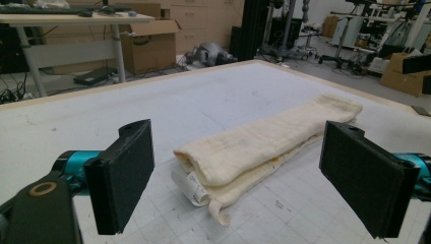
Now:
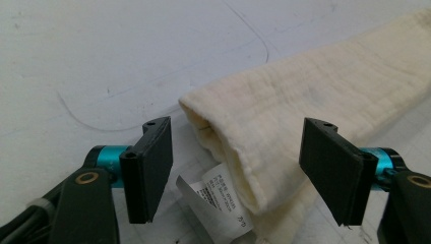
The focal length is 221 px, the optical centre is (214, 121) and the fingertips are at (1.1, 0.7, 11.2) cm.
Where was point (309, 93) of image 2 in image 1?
[242, 142]
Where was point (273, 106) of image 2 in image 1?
[222, 149]
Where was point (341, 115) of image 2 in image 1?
[257, 148]
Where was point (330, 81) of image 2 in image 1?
[254, 135]
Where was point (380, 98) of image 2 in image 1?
[280, 138]
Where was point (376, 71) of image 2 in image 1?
[281, 127]
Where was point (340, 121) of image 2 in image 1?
[256, 150]
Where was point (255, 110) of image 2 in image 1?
[212, 151]
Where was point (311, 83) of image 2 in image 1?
[243, 138]
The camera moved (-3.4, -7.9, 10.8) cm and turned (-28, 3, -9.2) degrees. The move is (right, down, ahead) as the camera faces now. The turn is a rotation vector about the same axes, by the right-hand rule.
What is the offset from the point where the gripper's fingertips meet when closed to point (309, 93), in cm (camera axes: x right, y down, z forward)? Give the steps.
Match in image 1: (242, 142)
Lens distortion: small
With the camera's turn undone = (242, 142) rotated by (28, -3, 9.2) degrees = (237, 34)
Parallax in x = 237 - 309 = -72 px
Pixels from centre = 237 - 214 = 23 px
Depth = (focal length * move right - pixels from centre * move ahead) / parallax = (221 * (-3.4) - 23 * 10.8) / (-72) = (-751.4 - 248.4) / (-72) = -999.8 / (-72) = 13.9 cm
Right of the camera = (x - centre x) * depth / focal length = (309 - 214) * 13.9 / 221 = 6.0 cm
Down from the camera = (y - centre y) * depth / focal length = (93 - 121) * 13.9 / 221 = -1.8 cm
Offset = (right, down, depth) - fingertips = (6.0, -1.8, 13.9) - (1.1, 0.7, 11.2) = (4.9, -2.5, 2.7) cm
Between the fingers? no
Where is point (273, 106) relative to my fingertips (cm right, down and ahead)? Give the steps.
Match in image 1: (222, 149)
Lens distortion: small
With the camera's turn undone = (222, 149) rotated by (28, -3, 9.2) degrees = (215, 38)
Parallax in y = 38 - 106 = -68 px
Pixels from centre = 38 - 121 = -83 px
Depth = (focal length * move down - pixels from centre * move ahead) / parallax = (221 * (-7.9) - (-83) * 10.8) / (-68) = (-1745.9 - (-896.4)) / (-68) = -849.5 / (-68) = 12.5 cm
Right of the camera = (x - centre x) * depth / focal length = (273 - 214) * 12.5 / 221 = 3.3 cm
Down from the camera = (y - centre y) * depth / focal length = (106 - 121) * 12.5 / 221 = -0.8 cm
Offset = (right, down, depth) - fingertips = (3.3, -0.8, 12.5) - (1.1, 0.7, 11.2) = (2.2, -1.5, 1.3) cm
Between the fingers? no
